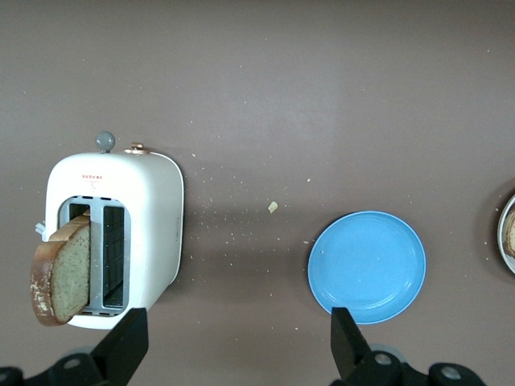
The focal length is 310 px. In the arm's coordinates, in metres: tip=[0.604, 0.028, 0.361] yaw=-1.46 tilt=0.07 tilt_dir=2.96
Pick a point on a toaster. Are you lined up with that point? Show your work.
Toaster: at (131, 189)
Where the gripper would land: (258, 200)
Error right in the picture ≈ -0.144 m
Error up in the picture ≈ 0.042 m
Picture right, in the arm's axes = (cos(yaw), sin(yaw)) = (cos(-1.46), sin(-1.46)) = (0.111, -0.994)
Picture up, in the arm's axes = (-sin(yaw), cos(yaw)) = (0.994, 0.111)
Move = error right × picture right + error up × picture up = -0.144 × (0.111, -0.994) + 0.042 × (0.994, 0.111) = (0.026, 0.148) m
Goal = tip + move = (0.604, 0.028) + (0.026, 0.148) = (0.630, 0.176) m
Length of the move = √(0.026² + 0.148²) = 0.150 m
Lined up (within 0.02 m)? 0.150 ≥ 0.02, so no
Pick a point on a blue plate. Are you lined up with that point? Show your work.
Blue plate: at (367, 260)
Where the gripper would land: (258, 200)
Error right in the picture ≈ 0.186 m
Error up in the picture ≈ -0.107 m
Picture right, in the arm's axes = (cos(yaw), sin(yaw)) = (cos(-1.46), sin(-1.46)) = (0.111, -0.994)
Picture up, in the arm's axes = (-sin(yaw), cos(yaw)) = (0.994, 0.111)
Move = error right × picture right + error up × picture up = 0.186 × (0.111, -0.994) + (-0.107) × (0.994, 0.111) = (-0.086, -0.197) m
Goal = tip + move = (0.604, 0.028) + (-0.086, -0.197) = (0.518, -0.169) m
Length of the move = √((-0.086)² + (-0.197)²) = 0.215 m
Lined up (within 0.02 m)? 0.215 ≥ 0.02, so no
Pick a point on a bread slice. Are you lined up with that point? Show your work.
Bread slice: at (59, 271)
Where the gripper would land: (258, 200)
Error right in the picture ≈ -0.202 m
Error up in the picture ≈ -0.036 m
Picture right, in the arm's axes = (cos(yaw), sin(yaw)) = (cos(-1.46), sin(-1.46)) = (0.111, -0.994)
Picture up, in the arm's axes = (-sin(yaw), cos(yaw)) = (0.994, 0.111)
Move = error right × picture right + error up × picture up = -0.202 × (0.111, -0.994) + (-0.036) × (0.994, 0.111) = (-0.058, 0.197) m
Goal = tip + move = (0.604, 0.028) + (-0.058, 0.197) = (0.546, 0.225) m
Length of the move = √((-0.058)² + 0.197²) = 0.205 m
Lined up (within 0.02 m)? 0.205 ≥ 0.02, so no
